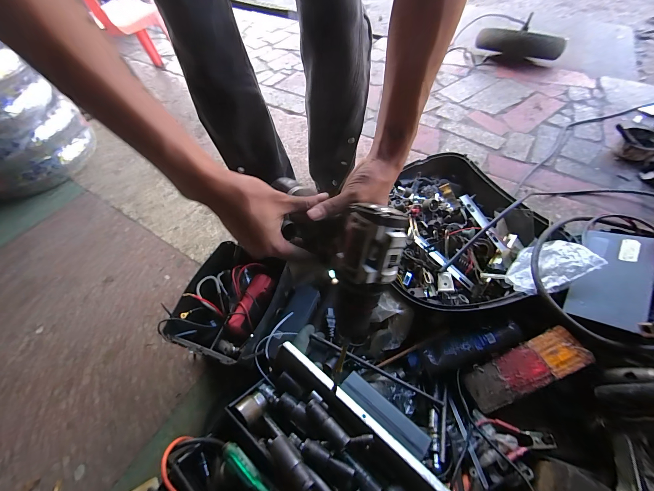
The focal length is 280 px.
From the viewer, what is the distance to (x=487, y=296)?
1.840 ft

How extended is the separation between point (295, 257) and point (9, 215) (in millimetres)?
1111

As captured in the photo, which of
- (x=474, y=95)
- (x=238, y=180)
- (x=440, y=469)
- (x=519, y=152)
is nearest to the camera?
(x=238, y=180)

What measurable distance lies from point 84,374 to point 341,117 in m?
0.80

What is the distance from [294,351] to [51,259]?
0.81 m

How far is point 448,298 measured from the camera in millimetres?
554

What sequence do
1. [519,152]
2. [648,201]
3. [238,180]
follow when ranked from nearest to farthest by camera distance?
1. [238,180]
2. [648,201]
3. [519,152]

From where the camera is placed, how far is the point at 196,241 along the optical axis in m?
0.81

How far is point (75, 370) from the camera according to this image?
635 millimetres

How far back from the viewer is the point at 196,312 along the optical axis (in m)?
0.57

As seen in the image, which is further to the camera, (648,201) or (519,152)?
(519,152)

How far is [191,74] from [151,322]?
57.7 centimetres

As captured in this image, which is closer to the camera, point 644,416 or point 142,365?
point 644,416

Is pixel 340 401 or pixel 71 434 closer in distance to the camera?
pixel 340 401

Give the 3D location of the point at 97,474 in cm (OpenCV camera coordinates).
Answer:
(-44.1, 44.0, 52.9)

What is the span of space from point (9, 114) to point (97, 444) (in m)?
0.90

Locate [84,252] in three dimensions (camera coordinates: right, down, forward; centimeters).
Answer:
(-70.6, 2.2, 80.2)

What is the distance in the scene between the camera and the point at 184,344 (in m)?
0.51

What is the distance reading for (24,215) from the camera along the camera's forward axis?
0.86 m

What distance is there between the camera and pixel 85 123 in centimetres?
100.3

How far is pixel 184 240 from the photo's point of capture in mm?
813

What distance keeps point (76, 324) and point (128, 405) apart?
0.890 ft

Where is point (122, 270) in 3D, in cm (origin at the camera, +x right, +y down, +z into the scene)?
(-57.0, 7.0, 76.7)
